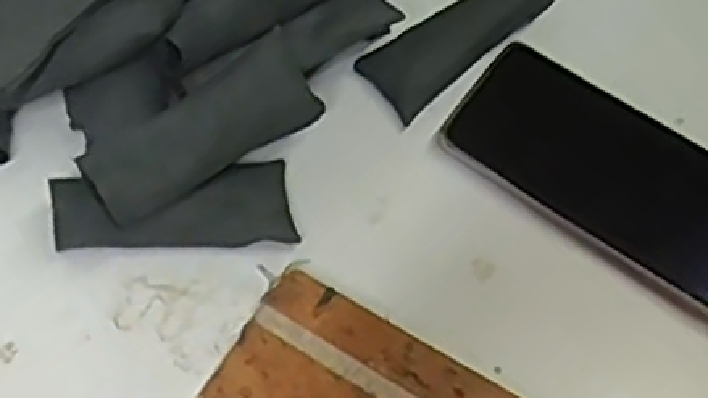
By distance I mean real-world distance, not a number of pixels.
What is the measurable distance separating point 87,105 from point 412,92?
0.15 metres

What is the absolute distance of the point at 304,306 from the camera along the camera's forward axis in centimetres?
42.4

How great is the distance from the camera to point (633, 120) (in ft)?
1.58

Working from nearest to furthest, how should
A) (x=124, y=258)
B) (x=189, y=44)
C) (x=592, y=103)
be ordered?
(x=189, y=44), (x=124, y=258), (x=592, y=103)

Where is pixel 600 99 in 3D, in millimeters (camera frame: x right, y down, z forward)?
(121, -49, 488)

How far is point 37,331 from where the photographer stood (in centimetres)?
42.2

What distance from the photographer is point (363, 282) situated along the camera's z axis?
0.45 m

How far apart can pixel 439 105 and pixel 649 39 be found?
4.41 inches

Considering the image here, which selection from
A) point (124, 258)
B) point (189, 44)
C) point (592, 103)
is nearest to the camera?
point (189, 44)

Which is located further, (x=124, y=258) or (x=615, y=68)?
(x=615, y=68)

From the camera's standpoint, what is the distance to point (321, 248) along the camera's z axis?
450mm

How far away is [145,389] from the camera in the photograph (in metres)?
0.41

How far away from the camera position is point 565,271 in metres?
0.46

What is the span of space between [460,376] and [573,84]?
16.3 centimetres

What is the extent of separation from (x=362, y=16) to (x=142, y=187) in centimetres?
13.0

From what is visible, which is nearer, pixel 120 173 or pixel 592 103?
pixel 120 173

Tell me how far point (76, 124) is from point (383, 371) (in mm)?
177

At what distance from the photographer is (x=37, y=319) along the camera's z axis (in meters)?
0.42

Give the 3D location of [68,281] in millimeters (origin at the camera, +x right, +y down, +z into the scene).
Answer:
(-125, 36, 433)

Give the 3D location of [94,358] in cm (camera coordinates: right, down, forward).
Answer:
(-11.0, 6.7, 41.8)

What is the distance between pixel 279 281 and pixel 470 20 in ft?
0.56

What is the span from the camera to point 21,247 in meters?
0.44

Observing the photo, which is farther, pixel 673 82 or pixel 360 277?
pixel 673 82
